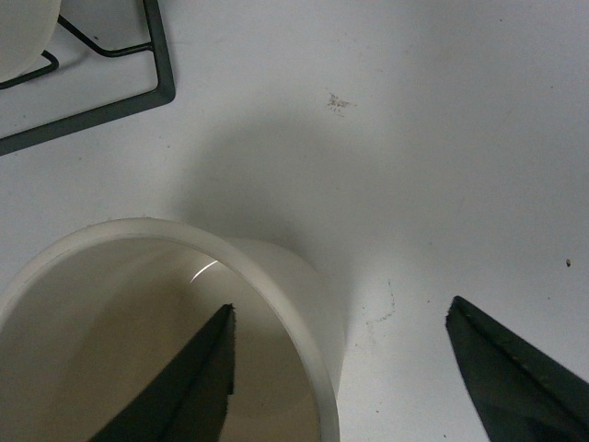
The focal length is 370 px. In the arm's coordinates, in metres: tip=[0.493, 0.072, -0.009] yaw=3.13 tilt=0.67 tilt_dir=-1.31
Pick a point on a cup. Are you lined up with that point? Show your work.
Cup: at (277, 286)
Spot straight below the gripper: (323, 307)
Gap right in the picture ≈ -0.008 m
Gap up in the picture ≈ 0.006 m
Picture right, in the arm's axes = (cos(yaw), sin(yaw)) = (cos(3.13), sin(3.13)) = (-1.000, 0.012)
Picture up, in the arm's axes = (-sin(yaw), cos(yaw)) = (-0.012, -1.000)
Move = gap right × picture right + gap up × picture up = -0.008 × (-1.000, 0.012) + 0.006 × (-0.012, -1.000) = (0.008, -0.006) m
Target = tip + move = (0.493, 0.072) + (0.008, -0.006) = (0.501, 0.066) m
Distance to move = √(0.008² + (-0.006)²) = 0.010 m
Lined up (within 0.02 m)? 0.010 < 0.02, so yes
